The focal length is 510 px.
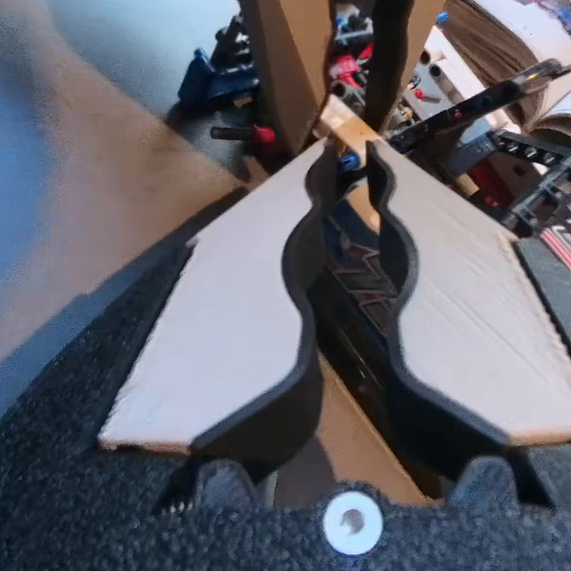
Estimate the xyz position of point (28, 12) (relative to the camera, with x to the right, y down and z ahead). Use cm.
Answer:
(-9.1, -9.8, 18.1)

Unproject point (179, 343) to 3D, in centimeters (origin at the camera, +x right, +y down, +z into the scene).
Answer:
(-1.5, 0.8, 8.1)

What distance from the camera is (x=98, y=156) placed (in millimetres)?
173

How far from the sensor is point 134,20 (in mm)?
199

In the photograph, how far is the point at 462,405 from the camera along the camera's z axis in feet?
0.23

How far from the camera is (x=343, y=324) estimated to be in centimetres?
17.5

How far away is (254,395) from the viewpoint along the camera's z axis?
0.239 feet

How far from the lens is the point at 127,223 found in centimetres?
17.0

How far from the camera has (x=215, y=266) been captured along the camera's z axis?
0.09 metres

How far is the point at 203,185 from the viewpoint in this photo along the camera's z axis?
186mm

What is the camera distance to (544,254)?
89mm

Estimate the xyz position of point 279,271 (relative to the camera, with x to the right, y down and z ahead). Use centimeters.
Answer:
(-0.1, -0.3, 9.1)
